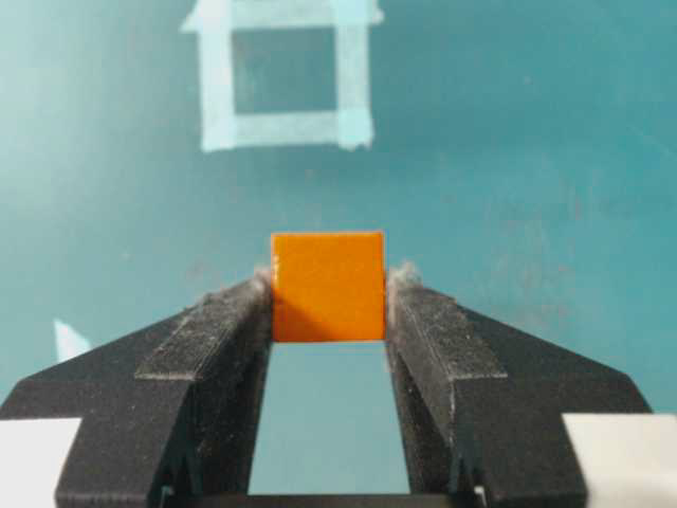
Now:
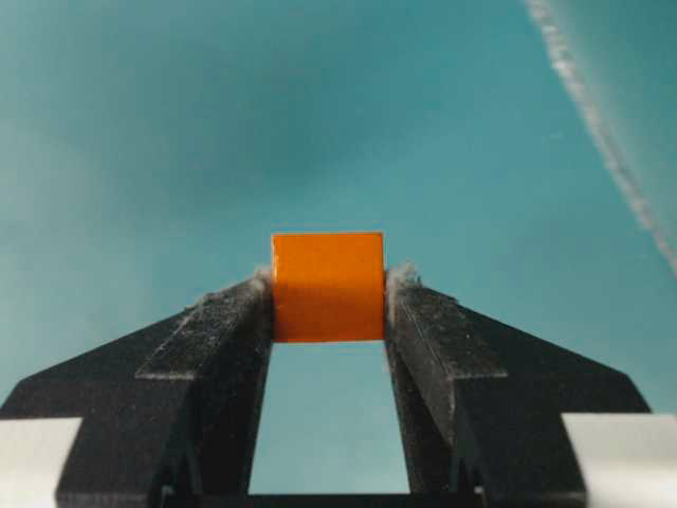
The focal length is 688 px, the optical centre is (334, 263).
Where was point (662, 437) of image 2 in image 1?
on the gripper
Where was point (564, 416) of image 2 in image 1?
on the gripper
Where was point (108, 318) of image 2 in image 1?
[591, 195]
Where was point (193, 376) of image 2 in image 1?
on the gripper
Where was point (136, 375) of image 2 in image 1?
on the gripper
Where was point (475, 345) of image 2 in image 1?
on the gripper
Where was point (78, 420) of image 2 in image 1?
on the gripper
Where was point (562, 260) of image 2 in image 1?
out of view
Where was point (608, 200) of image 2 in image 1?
out of view
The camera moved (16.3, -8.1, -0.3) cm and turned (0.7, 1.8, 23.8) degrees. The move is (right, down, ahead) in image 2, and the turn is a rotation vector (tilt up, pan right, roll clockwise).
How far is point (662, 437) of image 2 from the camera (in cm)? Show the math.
Same point in image 1: it moves with the camera, so can't triangulate
Depth by eye ≈ 7.8 cm
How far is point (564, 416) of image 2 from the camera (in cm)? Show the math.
Same point in image 1: it moves with the camera, so can't triangulate
Depth by eye ≈ 7.9 cm
